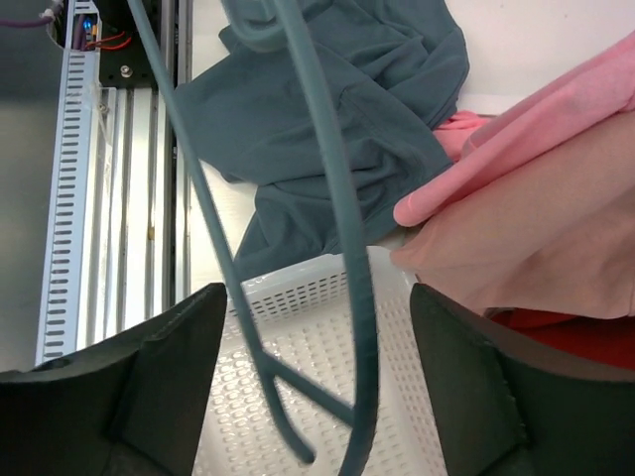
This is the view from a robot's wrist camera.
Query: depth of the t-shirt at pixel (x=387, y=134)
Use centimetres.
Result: 40.2 cm
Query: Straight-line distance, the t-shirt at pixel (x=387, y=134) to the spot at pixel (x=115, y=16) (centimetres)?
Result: 35.7 cm
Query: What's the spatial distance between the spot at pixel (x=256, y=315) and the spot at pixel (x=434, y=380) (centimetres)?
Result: 26.7 cm
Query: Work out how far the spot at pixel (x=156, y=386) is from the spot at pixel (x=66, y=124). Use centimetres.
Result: 49.2 cm
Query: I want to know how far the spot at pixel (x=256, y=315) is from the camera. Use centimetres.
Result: 36.9 cm
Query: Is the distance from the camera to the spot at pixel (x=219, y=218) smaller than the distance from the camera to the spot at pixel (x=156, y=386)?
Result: No
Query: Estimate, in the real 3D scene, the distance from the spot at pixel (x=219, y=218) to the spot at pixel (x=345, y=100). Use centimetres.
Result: 18.9 cm
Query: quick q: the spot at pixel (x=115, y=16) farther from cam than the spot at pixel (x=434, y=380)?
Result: Yes
